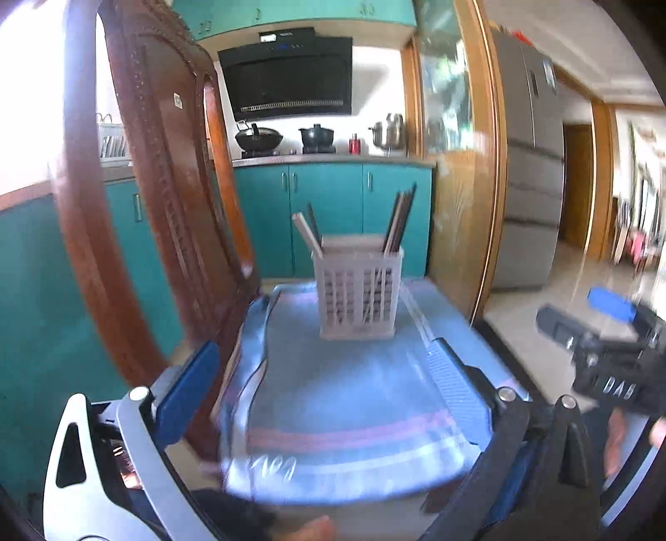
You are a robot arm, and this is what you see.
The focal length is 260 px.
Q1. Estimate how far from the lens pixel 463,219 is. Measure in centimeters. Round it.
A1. approx. 105 centimetres

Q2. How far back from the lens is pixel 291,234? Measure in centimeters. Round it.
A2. approx. 146 centimetres

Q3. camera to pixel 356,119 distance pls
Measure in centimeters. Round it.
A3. approx. 164 centimetres

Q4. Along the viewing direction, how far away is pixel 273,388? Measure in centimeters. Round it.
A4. approx. 31 centimetres

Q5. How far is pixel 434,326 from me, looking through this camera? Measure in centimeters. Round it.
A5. approx. 42 centimetres

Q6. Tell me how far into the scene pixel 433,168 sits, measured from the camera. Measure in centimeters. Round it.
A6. approx. 134 centimetres

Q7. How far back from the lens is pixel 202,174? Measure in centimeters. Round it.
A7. approx. 31 centimetres

